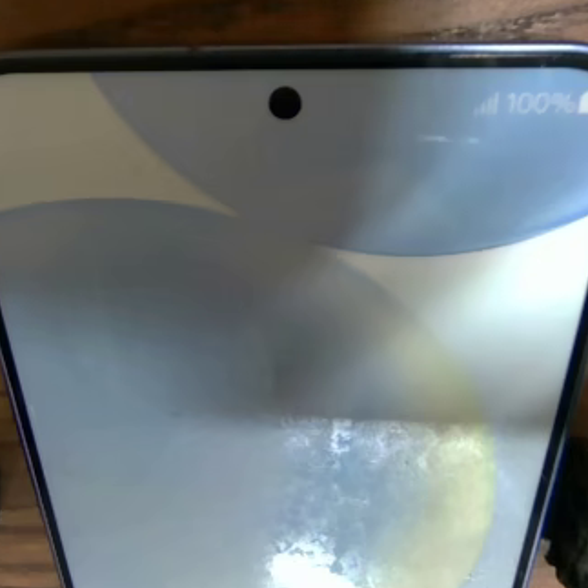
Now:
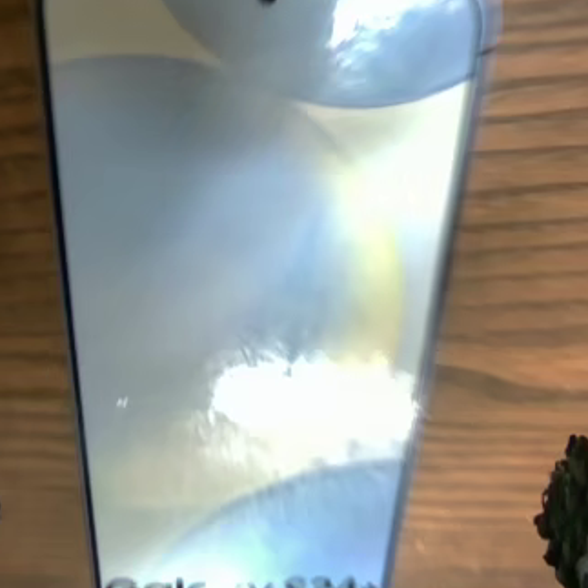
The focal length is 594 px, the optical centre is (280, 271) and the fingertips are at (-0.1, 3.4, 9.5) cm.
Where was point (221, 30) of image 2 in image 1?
[219, 161]
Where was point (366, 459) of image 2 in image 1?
out of view
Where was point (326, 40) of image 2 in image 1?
[379, 167]
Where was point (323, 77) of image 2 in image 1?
[376, 217]
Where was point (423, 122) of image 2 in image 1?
[531, 268]
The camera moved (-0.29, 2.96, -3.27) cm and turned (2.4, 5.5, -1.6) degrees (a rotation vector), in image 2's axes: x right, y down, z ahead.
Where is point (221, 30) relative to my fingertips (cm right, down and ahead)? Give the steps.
Same point in image 1: (219, 161)
Lens distortion: small
Without the rotation = (219, 161) rotated by (-2.4, -5.5, 1.6) degrees = (164, 183)
Parallax in y = 183 - 30 = 153 px
Pixels from centre = 183 - 271 = -88 px
Depth = (focal length · move down - pixels from centre · move ahead) / parallax = (594 · 2.96 - (-88) · (-3.27)) / 153 = (1758.24 - 287.76) / 153 = 1470.48 / 153 = 9.6 cm
Right of the camera = (x - centre x) · depth / focal length = (221 - 280) · 9.6 / 594 = -1.0 cm
Down from the camera = (y - centre y) · depth / focal length = (30 - 271) · 9.6 / 594 = -3.9 cm
Offset = (right, down, depth) - fingertips = (-1.0, -3.9, 9.6) - (-0.1, 3.4, 9.5) = (-0.9, -7.3, 0.1) cm
Would closing now pinch that exact spot? no
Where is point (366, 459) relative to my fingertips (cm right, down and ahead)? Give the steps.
Same point in image 1: out of view, so can't triangulate
Depth by eye ≈ 13.5 cm
Right of the camera = (x - centre x) · depth / focal length = (366 - 280) · 13.5 / 594 = 2.0 cm
Down from the camera = (y - centre y) · depth / focal length = (459 - 271) · 13.5 / 594 = 4.3 cm
Offset = (right, down, depth) - fingertips = (2.0, 4.3, 13.5) - (-0.1, 3.4, 9.5) = (2.1, 0.9, 4.0) cm
Would closing now pinch that exact spot? no
